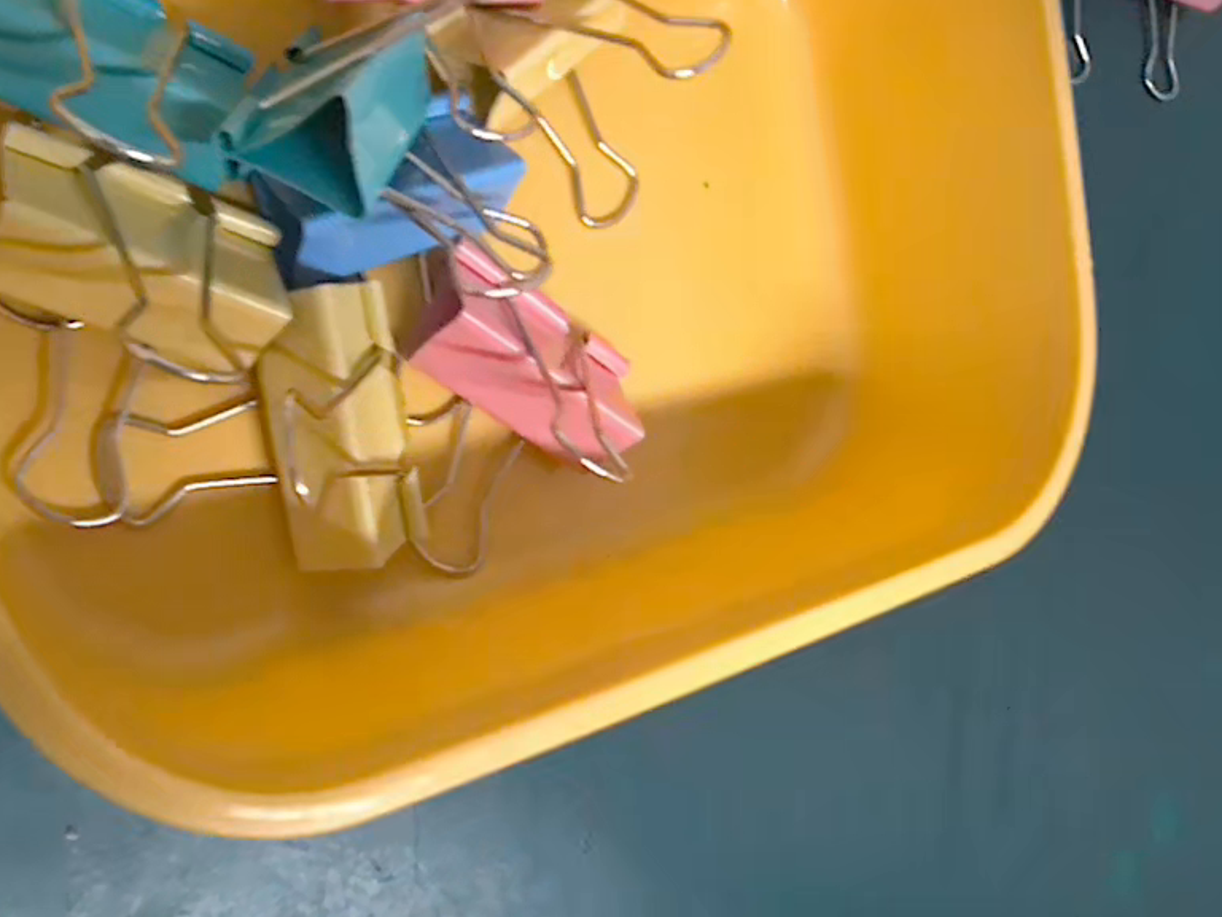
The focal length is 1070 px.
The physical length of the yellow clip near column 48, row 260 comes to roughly 1.9 in.
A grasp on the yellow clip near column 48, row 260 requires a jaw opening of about 1.0 in.
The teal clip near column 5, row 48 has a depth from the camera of 6.8 in.
